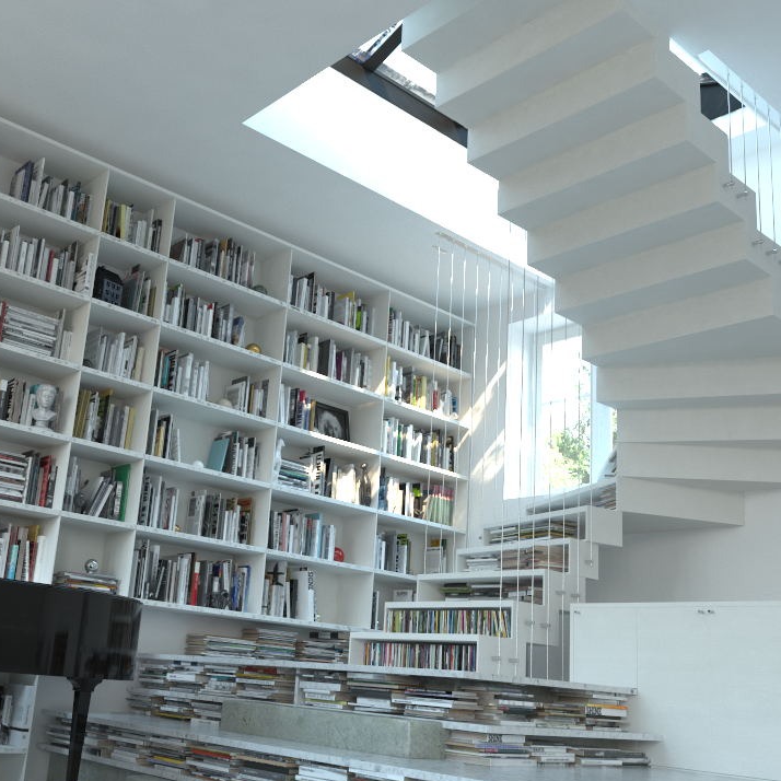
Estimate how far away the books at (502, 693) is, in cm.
371.6
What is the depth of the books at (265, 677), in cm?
441.7
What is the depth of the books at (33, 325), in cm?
491.4
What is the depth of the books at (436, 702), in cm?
365.5
